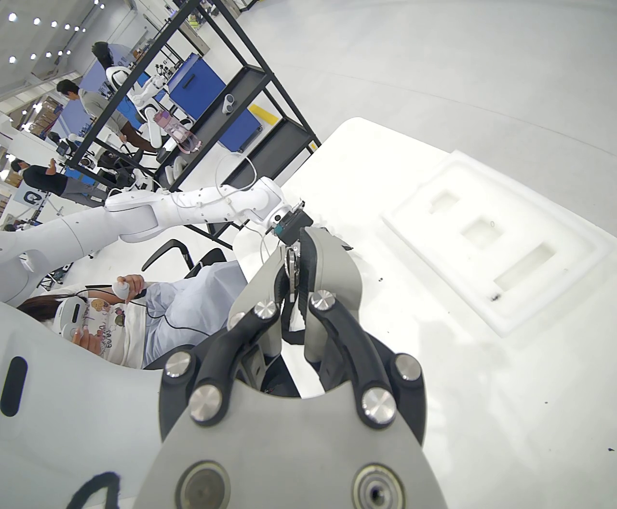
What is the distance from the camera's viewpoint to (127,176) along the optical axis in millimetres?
3472

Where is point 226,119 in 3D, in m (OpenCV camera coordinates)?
(-0.328, -0.545, 0.992)

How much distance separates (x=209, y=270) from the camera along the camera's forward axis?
2.601ft

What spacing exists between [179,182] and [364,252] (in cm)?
89.8

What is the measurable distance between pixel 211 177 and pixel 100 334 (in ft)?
6.561

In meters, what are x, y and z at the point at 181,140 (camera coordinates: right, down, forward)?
(-0.553, -0.474, 1.039)

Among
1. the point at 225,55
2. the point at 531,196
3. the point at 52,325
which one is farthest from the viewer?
the point at 225,55

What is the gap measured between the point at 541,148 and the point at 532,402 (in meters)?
1.204

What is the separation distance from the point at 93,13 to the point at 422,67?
6619 millimetres

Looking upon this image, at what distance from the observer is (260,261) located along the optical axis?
703mm

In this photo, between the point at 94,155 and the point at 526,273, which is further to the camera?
the point at 94,155

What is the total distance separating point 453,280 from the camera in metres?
0.378

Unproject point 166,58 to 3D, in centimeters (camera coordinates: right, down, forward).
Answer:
(-200.5, -275.8, 321.4)

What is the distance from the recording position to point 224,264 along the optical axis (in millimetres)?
807

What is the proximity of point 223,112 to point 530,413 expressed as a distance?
1.308m

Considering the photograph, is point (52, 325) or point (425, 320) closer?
point (425, 320)

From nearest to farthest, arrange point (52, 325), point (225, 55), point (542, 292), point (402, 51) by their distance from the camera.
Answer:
point (542, 292)
point (52, 325)
point (402, 51)
point (225, 55)

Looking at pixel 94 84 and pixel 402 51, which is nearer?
pixel 402 51

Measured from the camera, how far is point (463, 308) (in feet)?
1.266

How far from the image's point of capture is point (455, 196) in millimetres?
437

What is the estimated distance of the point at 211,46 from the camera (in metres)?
4.329

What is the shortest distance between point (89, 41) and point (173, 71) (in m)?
3.741

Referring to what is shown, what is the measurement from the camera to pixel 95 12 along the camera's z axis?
4020 mm
